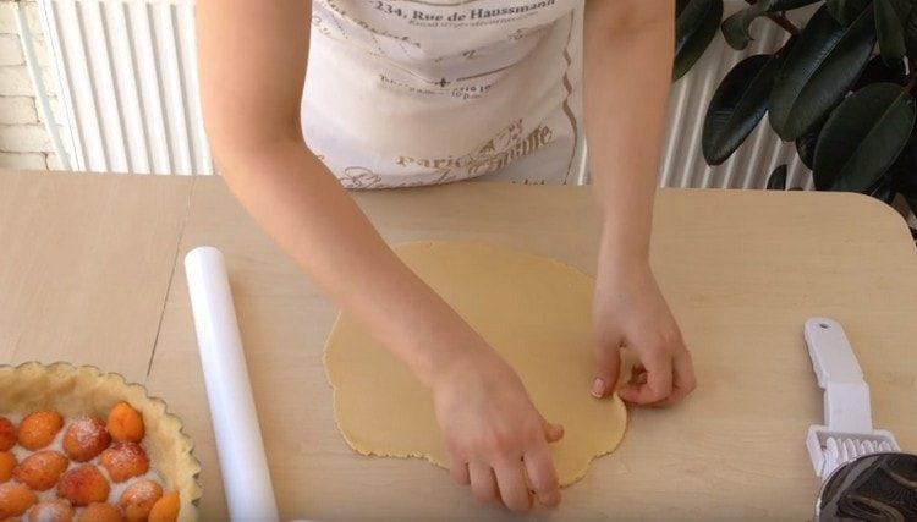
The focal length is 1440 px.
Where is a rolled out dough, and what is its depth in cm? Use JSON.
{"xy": [511, 325], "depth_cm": 148.9}
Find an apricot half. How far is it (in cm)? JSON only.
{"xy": [42, 470], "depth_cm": 123.9}
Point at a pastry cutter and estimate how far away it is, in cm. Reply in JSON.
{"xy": [840, 402], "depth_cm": 140.3}
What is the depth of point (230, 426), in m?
1.326
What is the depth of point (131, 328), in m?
1.440
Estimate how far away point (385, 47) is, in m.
1.549
